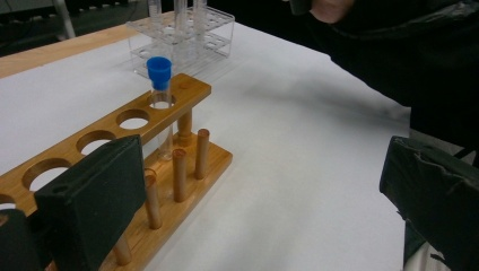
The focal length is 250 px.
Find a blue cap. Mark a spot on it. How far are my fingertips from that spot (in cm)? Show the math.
Where the fingertips would meet: pixel (260, 152), depth ~ 11.4 cm
Blue cap: pixel (158, 63), depth ~ 16.8 cm
Ahead = object depth - fingertip depth = 16.8 - 11.4 = 5.4 cm
Right of the fingertips ~ -6.5 cm
Down from the fingertips ~ -5.7 cm
Straight-line distance = sqrt(ahead**2 + right**2 + down**2) = sqrt(5.4**2 + (-6.5)**2 + (-5.7)**2) = 10.2 cm
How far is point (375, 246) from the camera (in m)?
0.22
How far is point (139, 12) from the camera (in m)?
2.23
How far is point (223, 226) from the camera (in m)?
0.22
